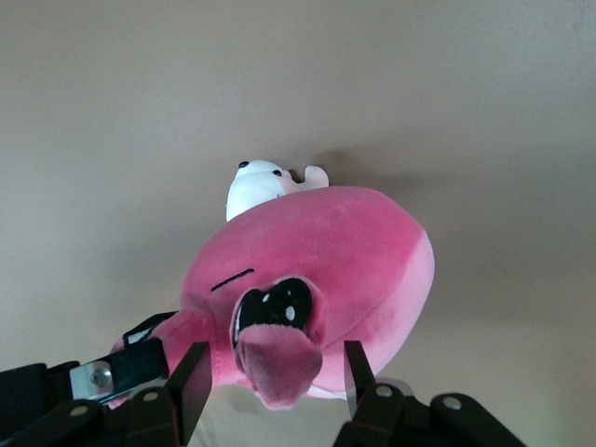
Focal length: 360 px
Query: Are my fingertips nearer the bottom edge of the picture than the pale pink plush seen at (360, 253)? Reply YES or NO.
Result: YES.
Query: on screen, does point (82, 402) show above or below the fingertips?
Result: In the 2D image, point (82, 402) is below the fingertips.
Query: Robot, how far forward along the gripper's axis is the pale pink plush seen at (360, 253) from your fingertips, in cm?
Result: That'd be 4.3 cm.
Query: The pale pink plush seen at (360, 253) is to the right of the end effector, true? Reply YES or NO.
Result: YES
